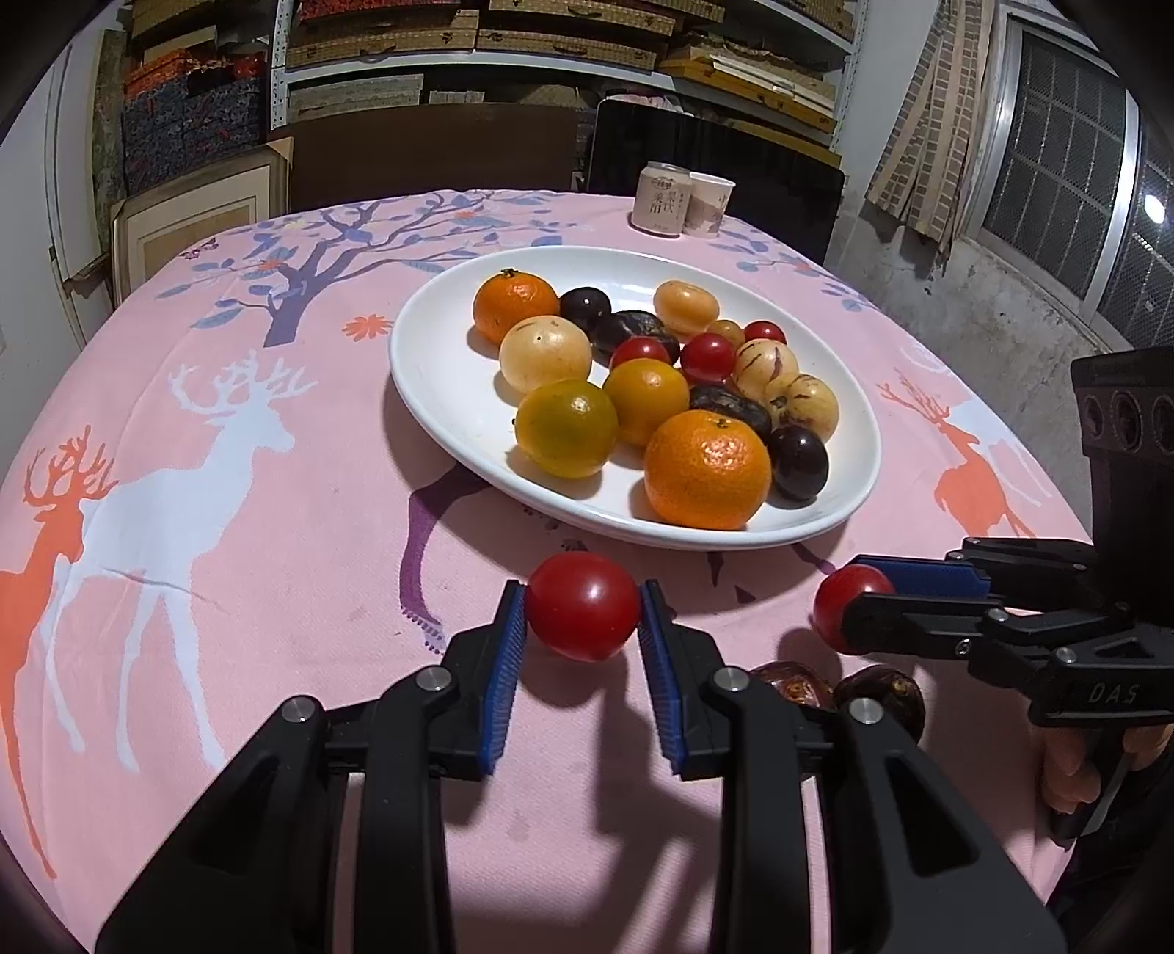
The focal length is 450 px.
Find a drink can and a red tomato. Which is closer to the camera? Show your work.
Drink can: at (662, 199), depth: about 45.3 cm
Red tomato: at (580, 621), depth: about 10.6 cm
Compare the depths: 10.6 < 45.3
Closer: red tomato
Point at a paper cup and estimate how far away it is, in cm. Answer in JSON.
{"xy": [709, 206], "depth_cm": 48.2}
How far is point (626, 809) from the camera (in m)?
0.105
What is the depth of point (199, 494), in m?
0.147
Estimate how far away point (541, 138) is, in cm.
102.5
